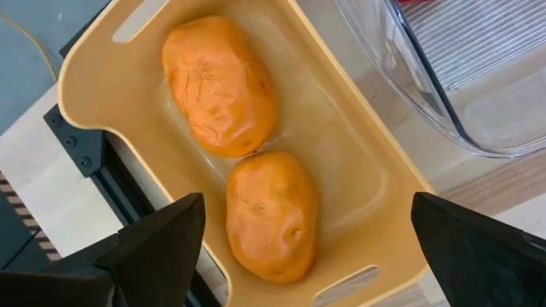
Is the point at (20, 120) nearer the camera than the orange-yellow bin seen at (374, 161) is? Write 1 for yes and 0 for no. 0
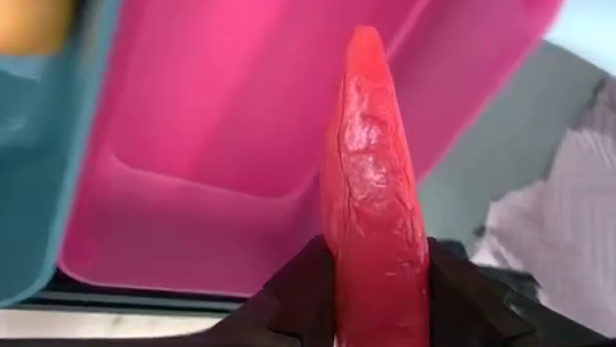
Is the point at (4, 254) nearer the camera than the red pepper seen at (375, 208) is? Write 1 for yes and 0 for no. 0
